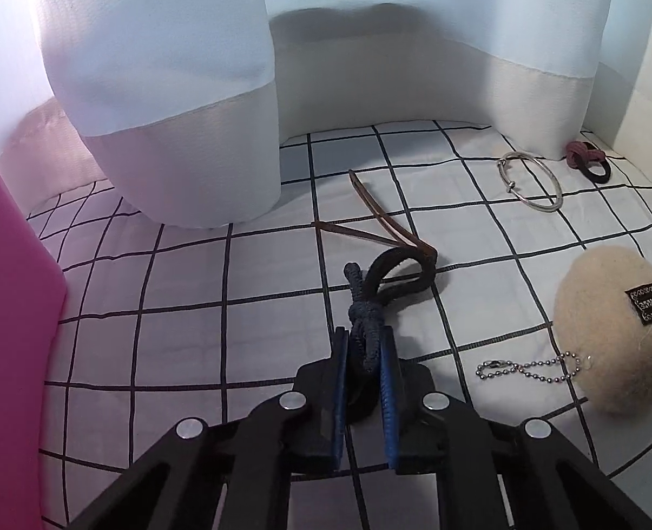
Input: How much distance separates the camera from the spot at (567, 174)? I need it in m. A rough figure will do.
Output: 0.18 metres.
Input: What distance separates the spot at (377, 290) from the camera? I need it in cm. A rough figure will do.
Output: 13 centimetres.
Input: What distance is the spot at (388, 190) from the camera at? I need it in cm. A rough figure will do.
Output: 18 centimetres.
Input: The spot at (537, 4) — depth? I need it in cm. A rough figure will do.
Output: 11 centimetres.
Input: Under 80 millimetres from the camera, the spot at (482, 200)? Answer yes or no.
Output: No.
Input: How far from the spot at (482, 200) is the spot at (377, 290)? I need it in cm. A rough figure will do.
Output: 9 centimetres.
